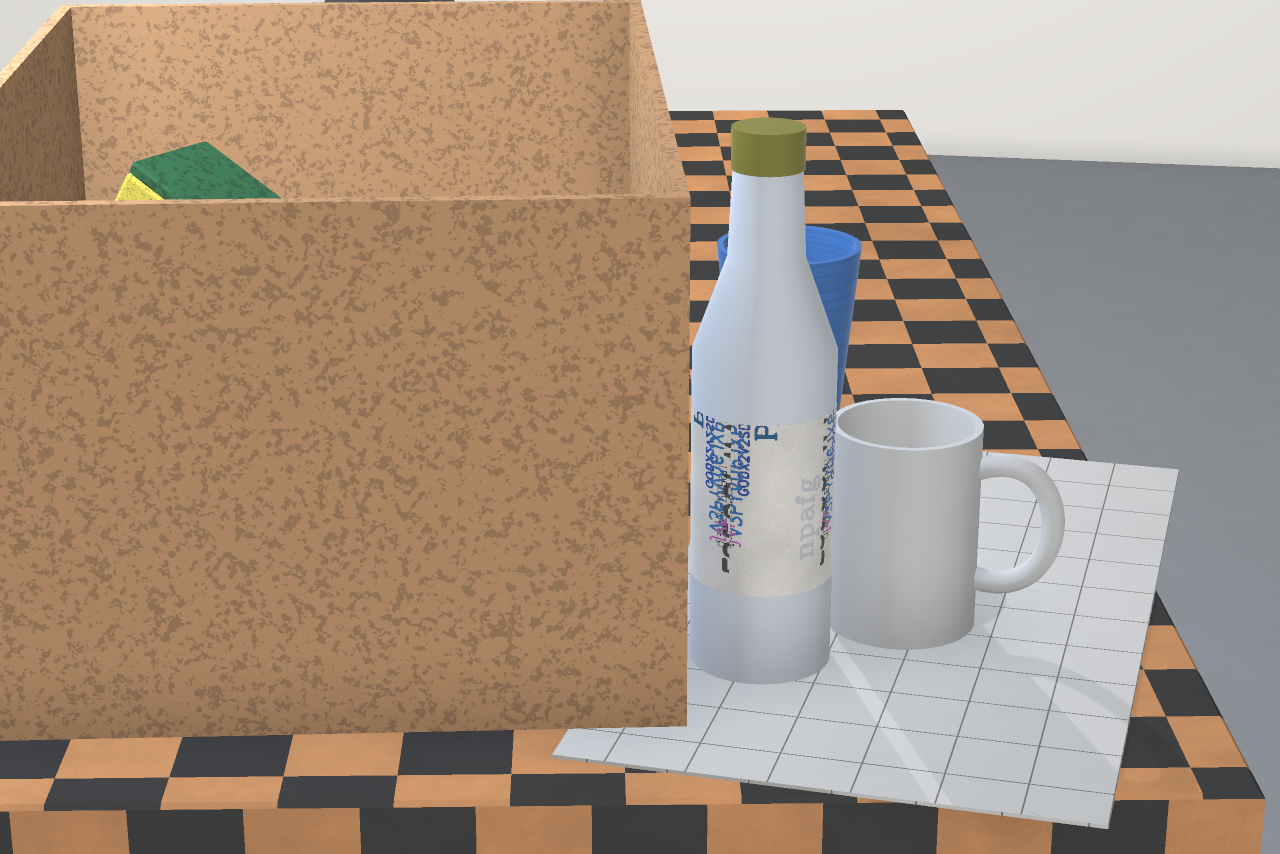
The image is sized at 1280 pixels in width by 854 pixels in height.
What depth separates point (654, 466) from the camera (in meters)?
0.98

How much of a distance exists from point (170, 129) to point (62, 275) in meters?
0.40

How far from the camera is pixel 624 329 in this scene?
96.1 cm

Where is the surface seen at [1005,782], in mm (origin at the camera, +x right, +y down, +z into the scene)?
(141, 137, 976)

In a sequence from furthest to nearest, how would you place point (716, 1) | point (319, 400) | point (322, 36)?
point (716, 1), point (322, 36), point (319, 400)

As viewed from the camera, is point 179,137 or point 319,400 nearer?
point 319,400

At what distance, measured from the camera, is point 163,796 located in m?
0.97

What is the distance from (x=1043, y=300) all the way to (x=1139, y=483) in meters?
2.44

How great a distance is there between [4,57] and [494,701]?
3.96 m

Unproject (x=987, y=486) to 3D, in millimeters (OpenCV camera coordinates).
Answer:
(174, 30, 1269)

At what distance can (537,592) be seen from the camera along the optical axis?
997 millimetres

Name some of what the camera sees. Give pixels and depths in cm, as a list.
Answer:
- mug (921, 523): 106.8 cm

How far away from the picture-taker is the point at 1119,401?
326.9cm

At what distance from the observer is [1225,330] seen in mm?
3550

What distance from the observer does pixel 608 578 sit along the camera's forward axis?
996 millimetres

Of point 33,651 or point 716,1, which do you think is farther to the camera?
point 716,1

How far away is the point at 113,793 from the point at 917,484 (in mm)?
352

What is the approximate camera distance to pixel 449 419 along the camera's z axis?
970mm
